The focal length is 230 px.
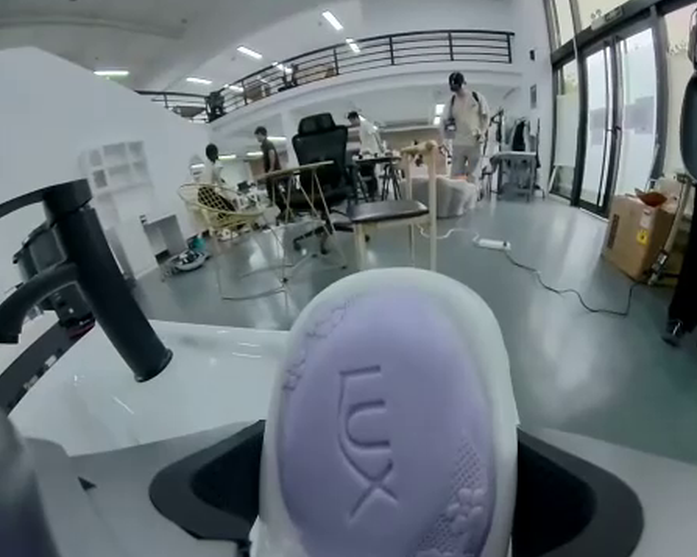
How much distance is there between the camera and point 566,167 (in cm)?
284.9

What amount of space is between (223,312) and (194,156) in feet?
13.78

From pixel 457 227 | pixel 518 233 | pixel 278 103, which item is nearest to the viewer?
pixel 518 233

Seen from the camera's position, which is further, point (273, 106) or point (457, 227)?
point (273, 106)

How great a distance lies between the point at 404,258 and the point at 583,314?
109.8 centimetres

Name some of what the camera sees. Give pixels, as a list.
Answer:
- soap (385,447)

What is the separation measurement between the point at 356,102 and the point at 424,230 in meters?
4.70

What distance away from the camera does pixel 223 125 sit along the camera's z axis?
5463 millimetres

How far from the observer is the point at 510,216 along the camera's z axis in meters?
2.30

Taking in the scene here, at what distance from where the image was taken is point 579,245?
138.8 cm

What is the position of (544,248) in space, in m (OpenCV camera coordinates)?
(1.432, -0.266, 1.397)

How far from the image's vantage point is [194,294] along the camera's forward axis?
1738mm

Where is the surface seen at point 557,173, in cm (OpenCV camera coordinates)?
(365.5, -205.9, 317.6)

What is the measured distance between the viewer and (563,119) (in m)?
2.66

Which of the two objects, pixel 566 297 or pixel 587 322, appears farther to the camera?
pixel 566 297

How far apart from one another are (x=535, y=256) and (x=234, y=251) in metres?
2.83

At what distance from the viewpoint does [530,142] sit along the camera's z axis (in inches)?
129.20

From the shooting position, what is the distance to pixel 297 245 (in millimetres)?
2150
